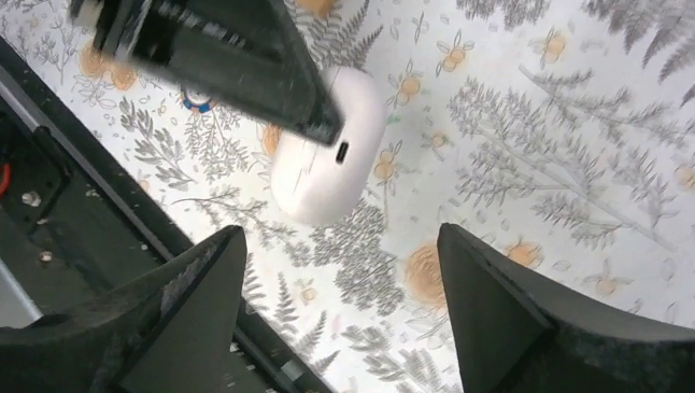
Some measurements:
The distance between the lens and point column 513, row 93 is 11.6 inches.
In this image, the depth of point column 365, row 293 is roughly 12.6 inches.
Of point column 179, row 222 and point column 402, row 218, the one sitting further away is point column 179, row 222.
